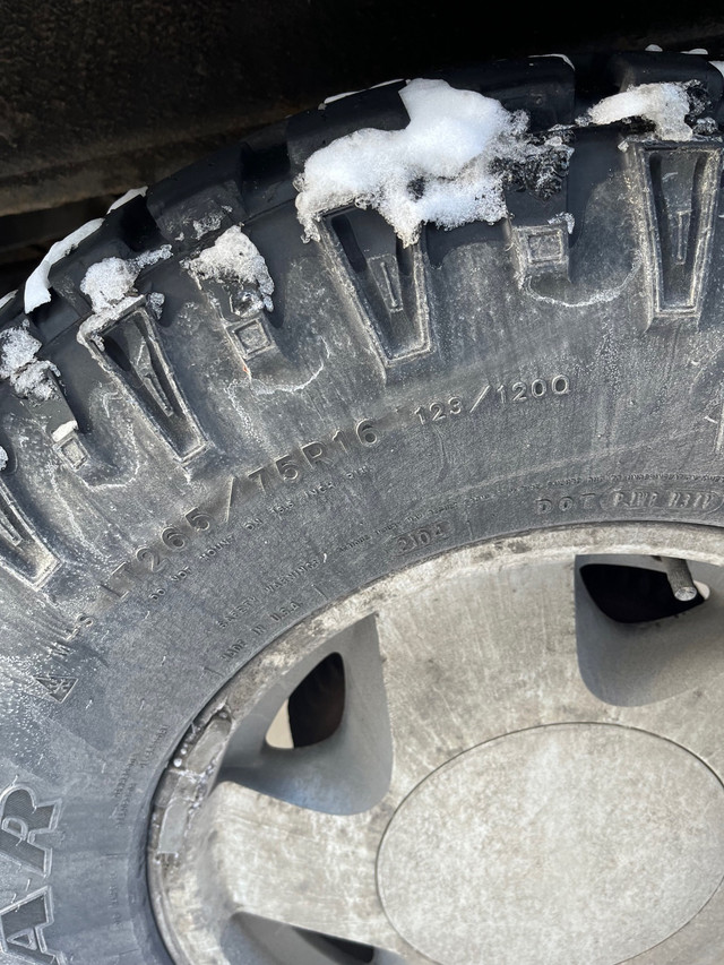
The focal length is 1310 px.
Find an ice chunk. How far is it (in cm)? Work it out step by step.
Location: (422, 163)
Edge pixels: (298, 197), (556, 136)
Size in pixels = sqrt((556 - 298)**2 + (197 - 136)**2) = 265 px
Physical size ~ 11.8 cm
Depth = focal length * physical size / size in pixels = 1310 * 11.8 / 265 = 58.3 cm
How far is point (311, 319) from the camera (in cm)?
59.6
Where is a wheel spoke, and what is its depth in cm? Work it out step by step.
Location: (480, 663)
Edge pixels: (394, 731), (572, 588)
Size in pixels = sqrt((572 - 394)**2 + (731 - 588)**2) = 228 px
Physical size ~ 12.8 cm
Depth = focal length * physical size / size in pixels = 1310 * 12.8 / 228 = 73.5 cm
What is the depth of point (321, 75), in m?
0.828
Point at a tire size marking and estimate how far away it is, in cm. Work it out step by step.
Location: (223, 511)
Edge pixels: (55, 654), (377, 423)
Size in pixels = sqrt((377 - 55)**2 + (654 - 423)**2) = 396 px
Physical size ~ 18.9 cm
Depth = focal length * physical size / size in pixels = 1310 * 18.9 / 396 = 62.5 cm
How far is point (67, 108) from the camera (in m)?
0.821
